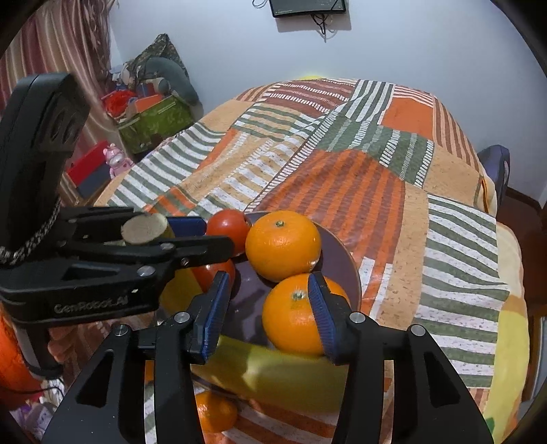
Can you tell how far the point at (x=105, y=123) is from the camera in cm? Digits only.
111.6
What's the depth to the plate at (x=345, y=270) in cm? Digits only.
17.3
Out of the point at (x=396, y=111) and the point at (x=256, y=343), which is closer in?
point at (x=256, y=343)
depth of the point at (x=125, y=134)
Report lengths in cm. Digits only.
120.4
